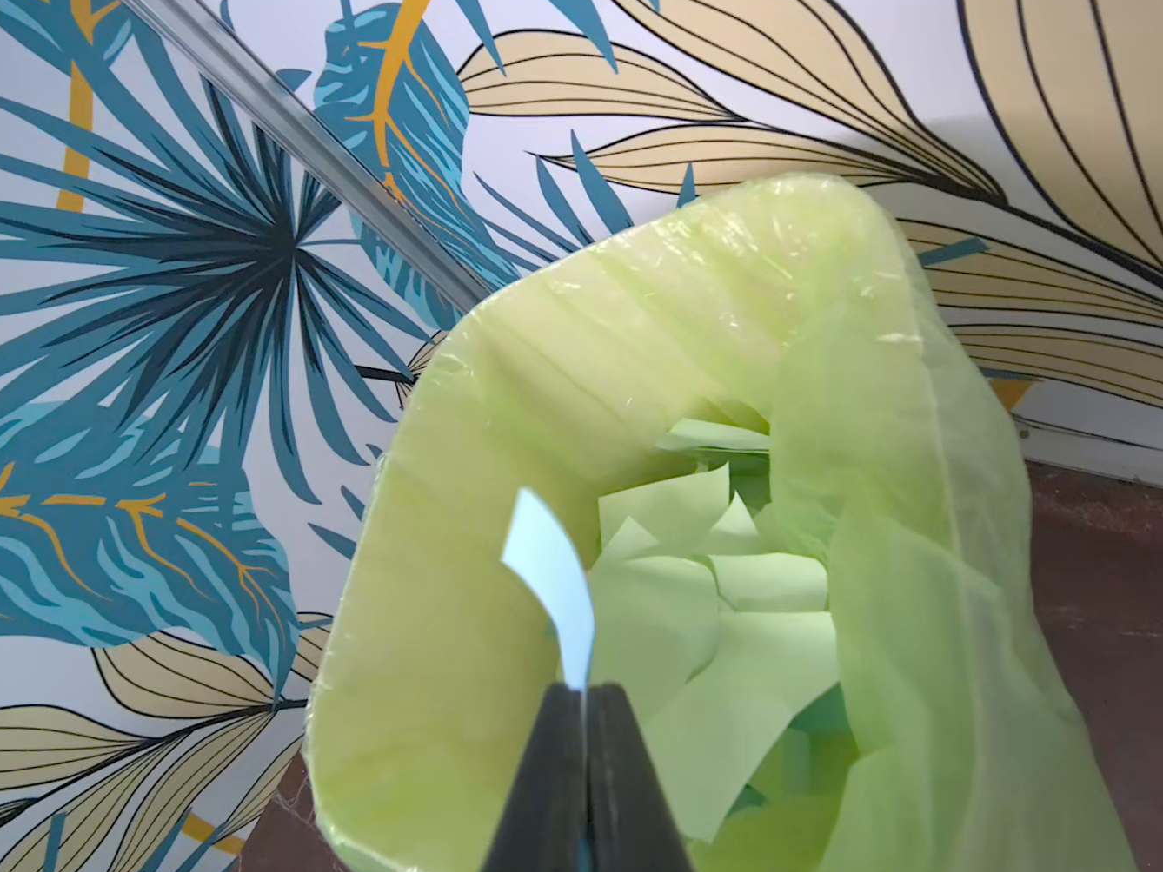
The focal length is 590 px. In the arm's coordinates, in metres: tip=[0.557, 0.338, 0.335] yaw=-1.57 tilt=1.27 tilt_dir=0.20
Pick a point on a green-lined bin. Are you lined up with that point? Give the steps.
Green-lined bin: pixel (437, 587)
Where the gripper would land if it went straight down: (584, 712)
Gap right in the picture ≈ -0.126 m
Gap up in the picture ≈ 0.082 m
Picture right, in the arm's axes = (cos(yaw), sin(yaw)) = (cos(-1.57), sin(-1.57)) = (0.001, -1.000)
Picture up, in the arm's axes = (-sin(yaw), cos(yaw)) = (1.000, 0.001)
Move = gap right × picture right + gap up × picture up = -0.126 × (0.001, -1.000) + 0.082 × (1.000, 0.001) = (0.082, 0.126) m
Goal = tip + move = (0.557, 0.338) + (0.082, 0.126) = (0.639, 0.464) m
Distance to move = √(0.082² + 0.126²) = 0.150 m
Lined up (within 0.02 m)? 0.150 ≥ 0.02, so no
